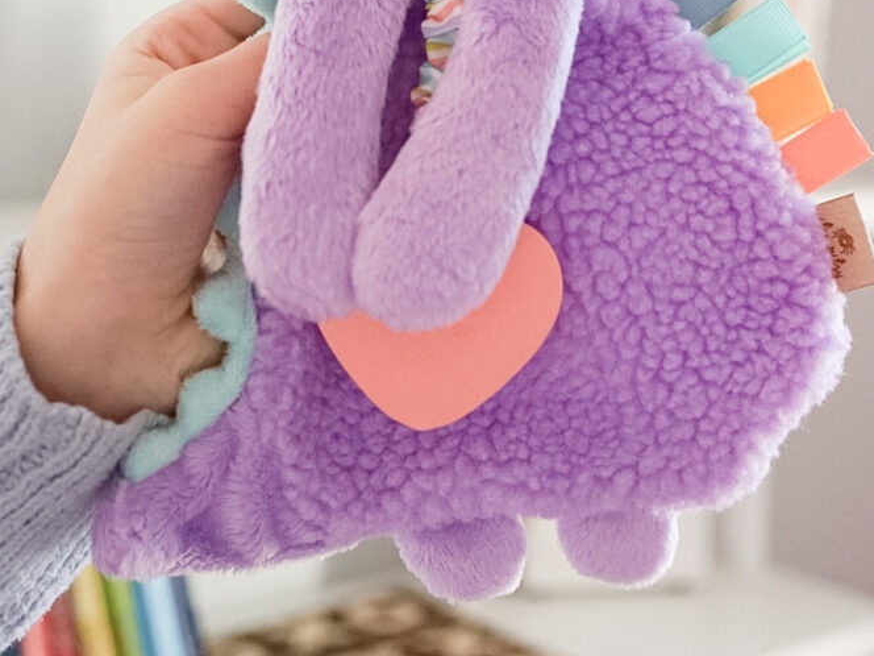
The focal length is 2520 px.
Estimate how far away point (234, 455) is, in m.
0.682
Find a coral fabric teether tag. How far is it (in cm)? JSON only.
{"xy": [457, 347], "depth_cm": 67.2}
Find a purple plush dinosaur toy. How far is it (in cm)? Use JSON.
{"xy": [496, 142], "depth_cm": 65.3}
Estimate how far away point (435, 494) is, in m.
0.681
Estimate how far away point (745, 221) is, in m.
0.677
